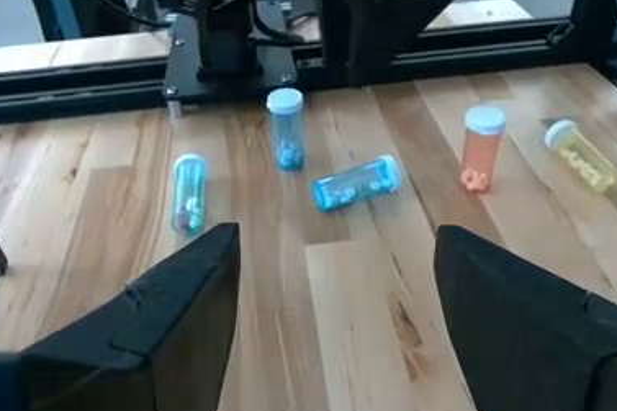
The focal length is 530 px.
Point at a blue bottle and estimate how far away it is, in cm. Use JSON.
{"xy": [287, 97], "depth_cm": 39.5}
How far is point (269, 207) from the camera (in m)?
0.389
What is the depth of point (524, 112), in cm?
47.0
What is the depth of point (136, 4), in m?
2.399
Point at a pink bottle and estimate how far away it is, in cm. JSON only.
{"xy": [483, 120], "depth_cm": 35.5}
